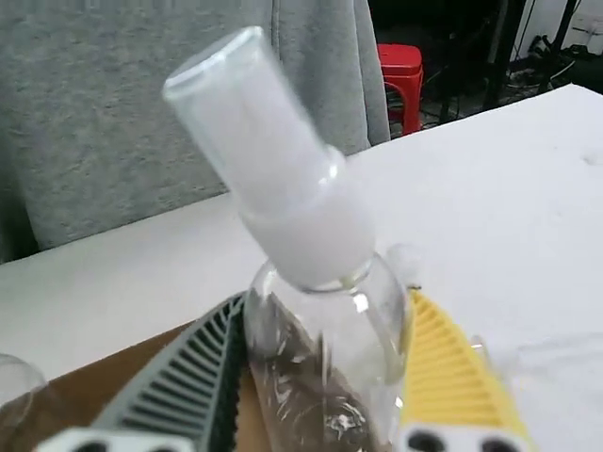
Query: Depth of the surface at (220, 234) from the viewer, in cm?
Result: Close to 41.9 cm.
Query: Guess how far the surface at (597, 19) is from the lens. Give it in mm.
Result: Somewhere near 1983 mm.
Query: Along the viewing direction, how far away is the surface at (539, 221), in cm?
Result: It's roughly 40.3 cm from the lens.
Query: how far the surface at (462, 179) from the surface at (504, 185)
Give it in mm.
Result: Close to 43 mm.
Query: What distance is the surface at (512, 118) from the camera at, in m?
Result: About 0.571 m.
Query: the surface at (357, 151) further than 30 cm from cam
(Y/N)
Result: Y.
